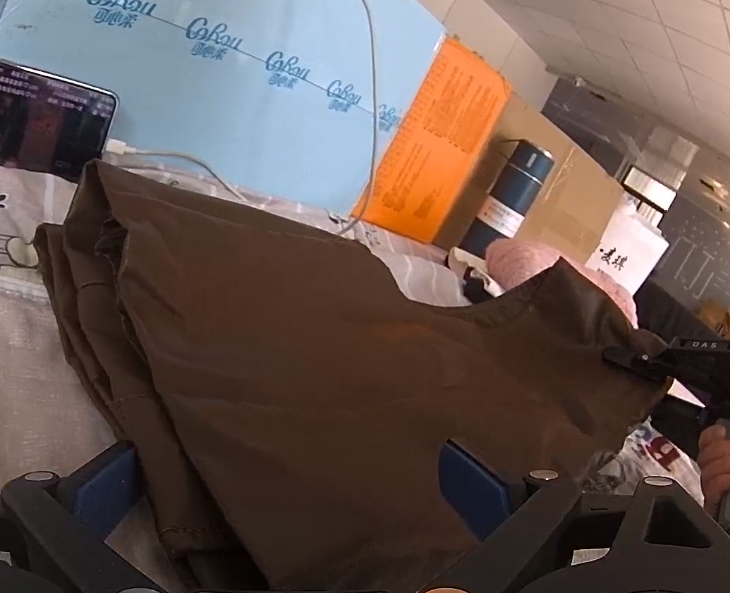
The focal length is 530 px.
excess range of the surface at x=591, y=105 relative to the surface at x=84, y=378 (mm): 5457
the surface at x=221, y=65 depth (mm): 381
the surface at x=513, y=46 vs the surface at x=228, y=100 nearer camera: surface at x=228, y=100
